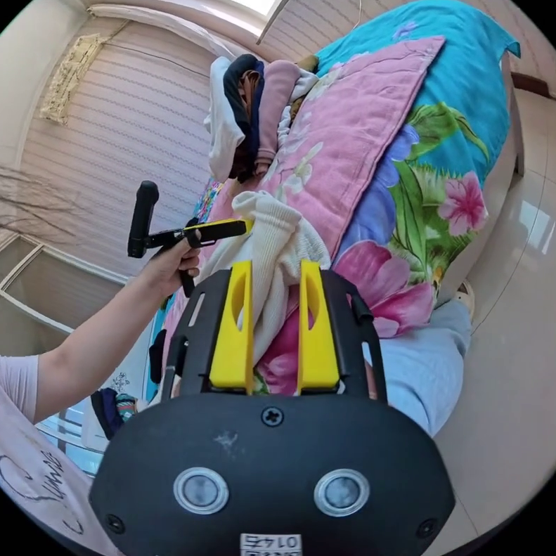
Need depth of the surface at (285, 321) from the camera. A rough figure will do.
About 25 cm.
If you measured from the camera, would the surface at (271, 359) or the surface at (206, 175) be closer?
The surface at (271, 359).
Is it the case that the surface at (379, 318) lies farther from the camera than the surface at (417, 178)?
Yep.
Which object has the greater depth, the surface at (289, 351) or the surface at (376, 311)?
The surface at (289, 351).
